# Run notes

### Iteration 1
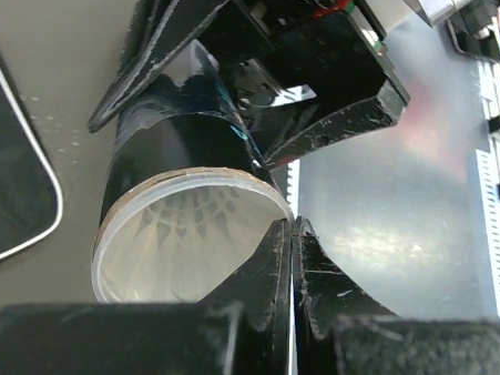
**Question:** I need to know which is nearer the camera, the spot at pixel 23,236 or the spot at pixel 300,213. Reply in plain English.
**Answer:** The spot at pixel 23,236, I think.


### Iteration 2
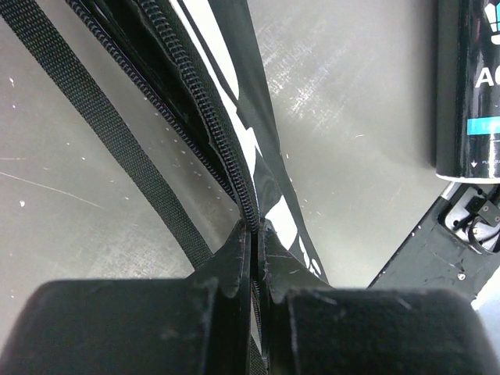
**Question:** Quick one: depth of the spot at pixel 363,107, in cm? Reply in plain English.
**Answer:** Approximately 29 cm.

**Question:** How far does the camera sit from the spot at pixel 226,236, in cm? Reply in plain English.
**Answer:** It's 29 cm away.

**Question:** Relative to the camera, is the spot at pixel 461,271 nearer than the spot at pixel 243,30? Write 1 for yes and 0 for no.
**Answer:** 0

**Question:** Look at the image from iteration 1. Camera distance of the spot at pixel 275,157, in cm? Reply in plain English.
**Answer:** The spot at pixel 275,157 sits about 23 cm away.

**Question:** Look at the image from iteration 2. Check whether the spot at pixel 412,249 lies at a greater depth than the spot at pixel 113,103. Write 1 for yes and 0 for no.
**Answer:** 1

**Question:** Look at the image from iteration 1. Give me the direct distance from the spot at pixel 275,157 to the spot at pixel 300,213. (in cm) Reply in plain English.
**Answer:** I get 29 cm.

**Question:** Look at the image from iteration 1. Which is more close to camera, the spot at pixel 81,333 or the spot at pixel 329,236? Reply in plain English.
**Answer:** Closer: the spot at pixel 81,333

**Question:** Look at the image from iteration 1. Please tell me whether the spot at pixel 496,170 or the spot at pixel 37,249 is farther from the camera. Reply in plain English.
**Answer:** Farther: the spot at pixel 496,170

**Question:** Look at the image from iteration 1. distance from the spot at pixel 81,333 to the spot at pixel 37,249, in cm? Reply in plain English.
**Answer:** Roughly 39 cm in a straight line.

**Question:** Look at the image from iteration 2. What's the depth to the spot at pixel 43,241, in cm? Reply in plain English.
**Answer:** About 26 cm.

